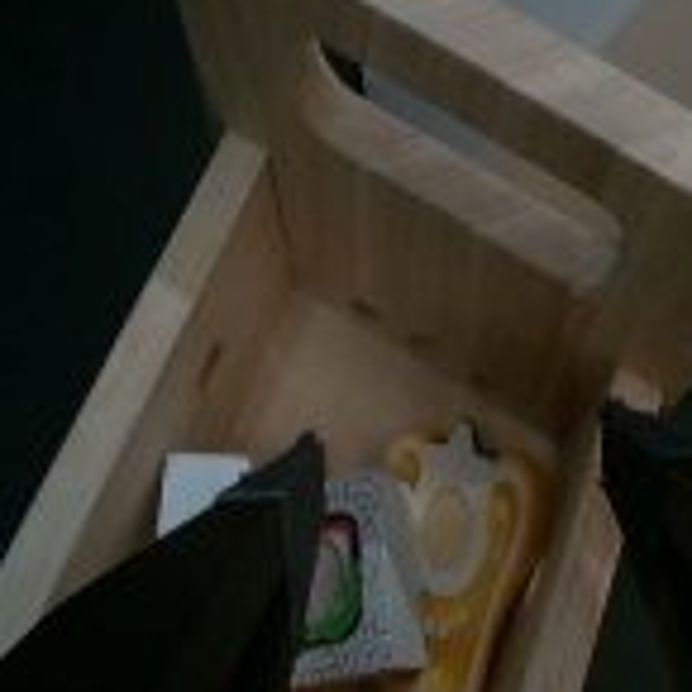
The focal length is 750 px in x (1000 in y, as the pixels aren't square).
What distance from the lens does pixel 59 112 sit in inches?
11.17

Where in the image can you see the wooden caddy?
(412, 393)

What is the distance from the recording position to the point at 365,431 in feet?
0.791

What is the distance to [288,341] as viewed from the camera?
0.823 ft

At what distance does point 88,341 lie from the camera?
26.0cm

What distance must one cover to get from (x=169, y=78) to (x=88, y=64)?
1.18 inches

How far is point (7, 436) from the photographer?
0.253 m

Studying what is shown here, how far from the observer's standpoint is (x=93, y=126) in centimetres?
28.1

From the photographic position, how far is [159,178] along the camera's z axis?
274 millimetres

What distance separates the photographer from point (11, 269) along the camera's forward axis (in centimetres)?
26.8

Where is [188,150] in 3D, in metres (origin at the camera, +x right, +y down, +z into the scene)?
(-0.055, -0.053, 0.277)

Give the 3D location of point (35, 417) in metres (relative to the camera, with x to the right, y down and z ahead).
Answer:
(-0.098, 0.017, 0.254)

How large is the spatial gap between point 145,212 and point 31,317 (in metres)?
0.045
